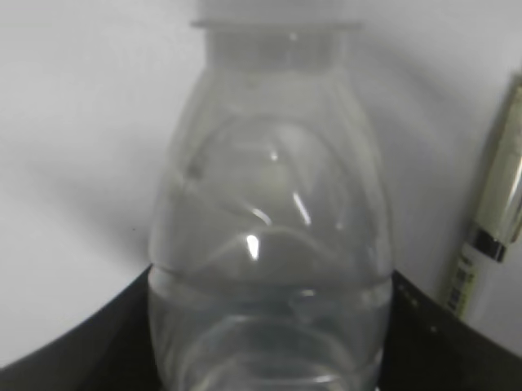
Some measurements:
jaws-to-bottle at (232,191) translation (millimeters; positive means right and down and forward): (-12, -27, 19)
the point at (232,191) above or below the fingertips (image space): above
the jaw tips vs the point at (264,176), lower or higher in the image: lower
